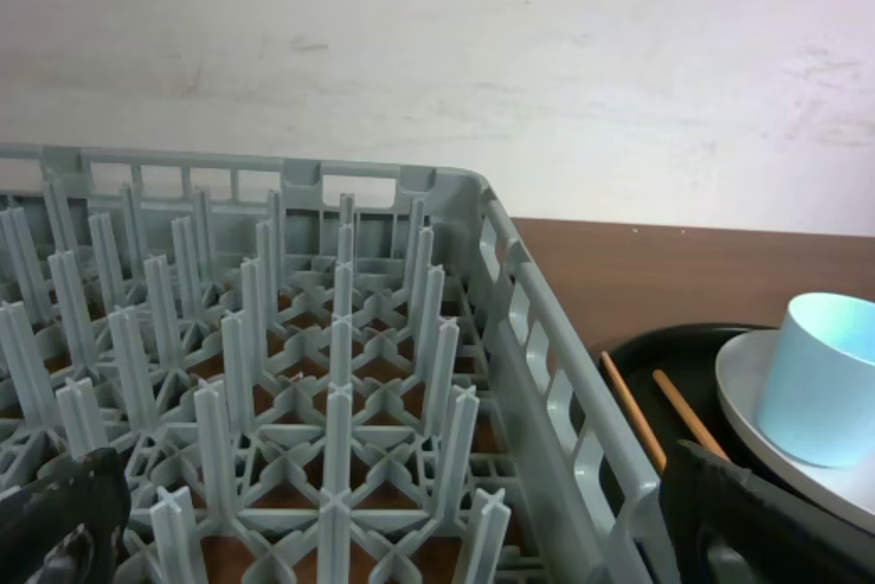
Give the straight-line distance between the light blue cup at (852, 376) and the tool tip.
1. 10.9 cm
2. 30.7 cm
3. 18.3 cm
2. 30.7 cm
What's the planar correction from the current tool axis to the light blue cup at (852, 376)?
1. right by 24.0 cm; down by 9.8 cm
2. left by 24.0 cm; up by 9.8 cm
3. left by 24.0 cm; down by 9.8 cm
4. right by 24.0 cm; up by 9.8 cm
1. right by 24.0 cm; down by 9.8 cm
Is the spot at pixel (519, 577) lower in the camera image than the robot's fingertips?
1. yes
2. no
1. yes
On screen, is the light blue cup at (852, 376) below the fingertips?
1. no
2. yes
1. no
